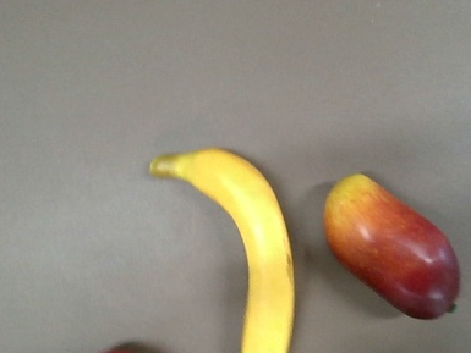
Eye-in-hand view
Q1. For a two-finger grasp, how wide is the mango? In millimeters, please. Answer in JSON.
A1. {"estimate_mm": 62}

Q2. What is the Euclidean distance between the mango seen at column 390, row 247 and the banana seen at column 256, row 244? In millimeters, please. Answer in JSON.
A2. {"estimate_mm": 93}

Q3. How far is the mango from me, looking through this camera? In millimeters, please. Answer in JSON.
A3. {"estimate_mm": 322}

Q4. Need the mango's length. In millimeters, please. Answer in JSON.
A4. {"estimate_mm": 117}

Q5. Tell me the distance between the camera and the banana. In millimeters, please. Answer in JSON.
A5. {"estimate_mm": 336}

